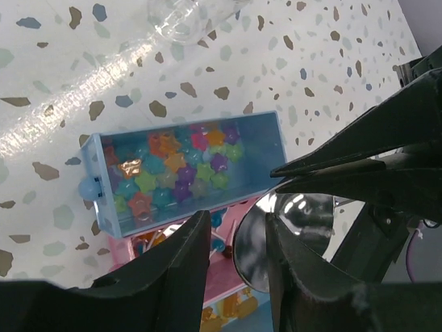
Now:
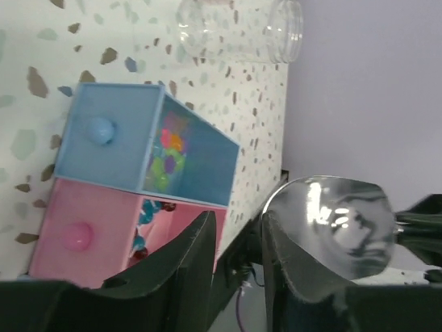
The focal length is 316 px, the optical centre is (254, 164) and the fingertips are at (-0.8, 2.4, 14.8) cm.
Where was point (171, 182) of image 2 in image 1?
[231, 177]
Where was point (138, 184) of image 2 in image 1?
[115, 231]
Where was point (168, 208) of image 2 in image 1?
[241, 202]
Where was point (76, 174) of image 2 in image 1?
[104, 226]
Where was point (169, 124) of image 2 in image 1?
[195, 128]
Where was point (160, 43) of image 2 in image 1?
[144, 60]
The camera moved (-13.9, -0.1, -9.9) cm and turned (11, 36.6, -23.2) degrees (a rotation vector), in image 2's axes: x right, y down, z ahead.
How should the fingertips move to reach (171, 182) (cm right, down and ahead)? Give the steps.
Match in image 1: (231, 177)
Lens distortion: small
Corrected for the turn = (231, 177) rotated by (-11, -36.6, 23.2) degrees = (-37, 188)
Disparity in x = -37 - 171 = -208 px
Pixels from centre = -37 - 254 = -291 px
Depth = (focal length × move right - pixels from centre × move ahead) / disparity = (316 × (-13.9) - (-291) × (-9.9)) / (-208) = (-4392.4 - 2880.9) / (-208) = -7273.3 / (-208) = 35.0 cm
Right of the camera = (x - centre x) × depth / focal length = (171 - 254) × 35.0 / 316 = -9.2 cm
Down from the camera = (y - centre y) × depth / focal length = (182 - 164) × 35.0 / 316 = 2.0 cm
From the fingertips = (right, down, depth) - fingertips = (-9.2, 2.0, 35.0) - (-0.8, 2.4, 14.8) = (-8.4, -0.4, 20.2) cm
Between the fingers? no
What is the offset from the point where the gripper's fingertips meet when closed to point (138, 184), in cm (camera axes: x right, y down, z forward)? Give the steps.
Match in image 1: (115, 231)
Lens distortion: small
Corrected for the turn = (115, 231) rotated by (-11, -36.6, 23.2) degrees = (-391, 200)
Disparity in x = -391 - 138 = -529 px
Pixels from centre = -391 - 254 = -645 px
Depth = (focal length × move right - pixels from centre × move ahead) / disparity = (316 × (-13.9) - (-645) × (-9.9)) / (-529) = (-4392.4 - 6385.5) / (-529) = -10777.9 / (-529) = 20.4 cm
Right of the camera = (x - centre x) × depth / focal length = (138 - 254) × 20.4 / 316 = -7.5 cm
Down from the camera = (y - centre y) × depth / focal length = (184 - 164) × 20.4 / 316 = 1.3 cm
From the fingertips = (right, down, depth) - fingertips = (-7.5, 1.3, 20.4) - (-0.8, 2.4, 14.8) = (-6.7, -1.1, 5.6) cm
Between the fingers? no
